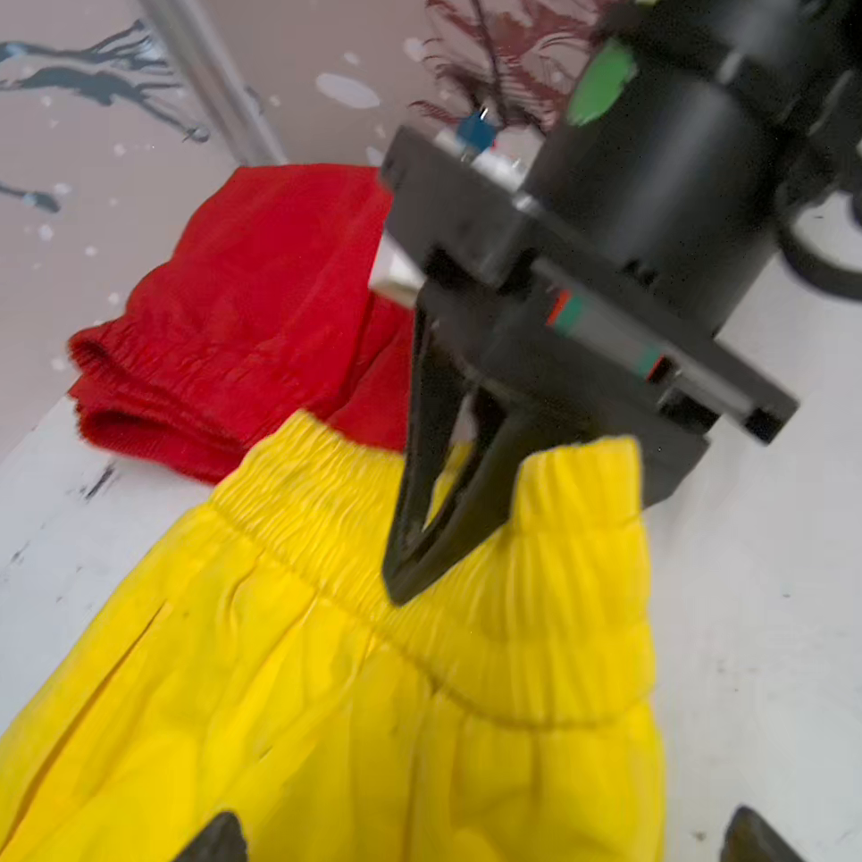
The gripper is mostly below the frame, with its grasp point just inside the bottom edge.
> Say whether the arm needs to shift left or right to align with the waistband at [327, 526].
left
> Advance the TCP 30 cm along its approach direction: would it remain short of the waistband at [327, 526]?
No.
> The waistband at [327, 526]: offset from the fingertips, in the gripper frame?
Left by 5.7 cm, then down by 3.0 cm, then forward by 14.5 cm.
